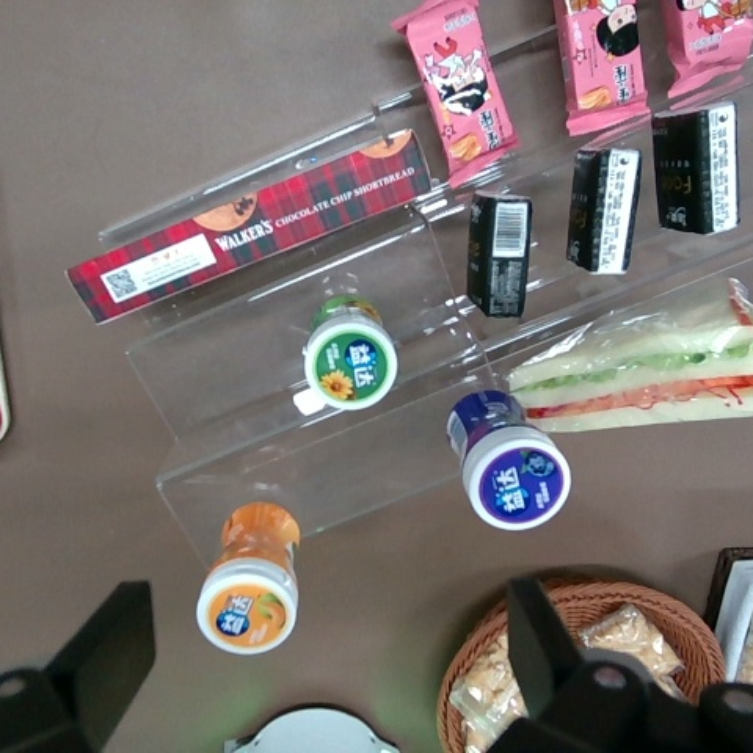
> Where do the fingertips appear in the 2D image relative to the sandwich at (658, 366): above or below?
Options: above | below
below
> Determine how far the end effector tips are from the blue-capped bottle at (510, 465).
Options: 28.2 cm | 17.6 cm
17.6 cm
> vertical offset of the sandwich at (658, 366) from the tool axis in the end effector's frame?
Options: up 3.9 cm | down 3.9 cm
up 3.9 cm
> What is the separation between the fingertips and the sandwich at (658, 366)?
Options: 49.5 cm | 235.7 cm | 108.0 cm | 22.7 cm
22.7 cm
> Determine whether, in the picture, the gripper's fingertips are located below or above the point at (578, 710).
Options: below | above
above
